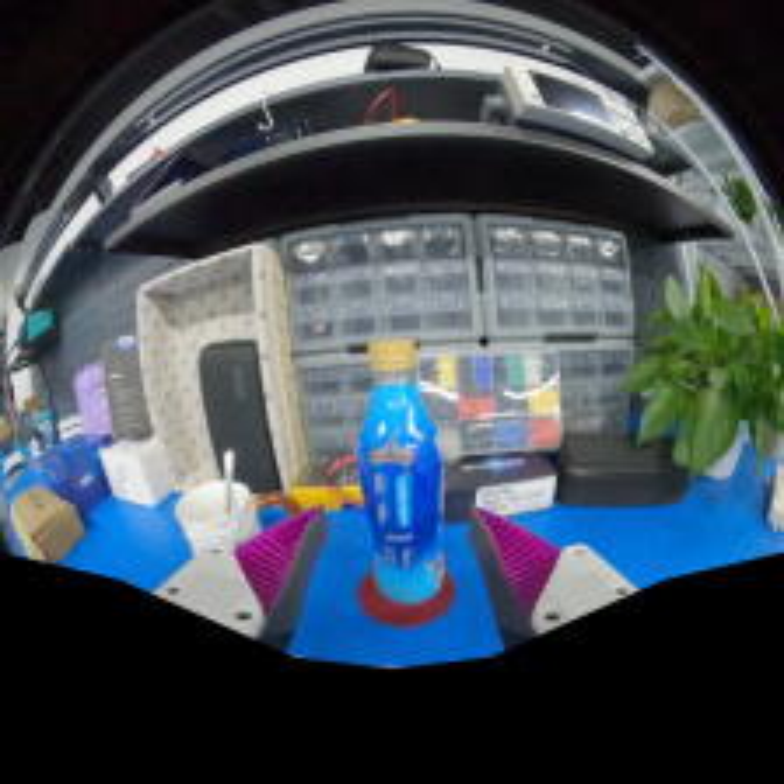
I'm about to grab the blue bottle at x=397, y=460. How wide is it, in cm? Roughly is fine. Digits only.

5

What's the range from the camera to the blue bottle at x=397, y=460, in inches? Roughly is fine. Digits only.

7

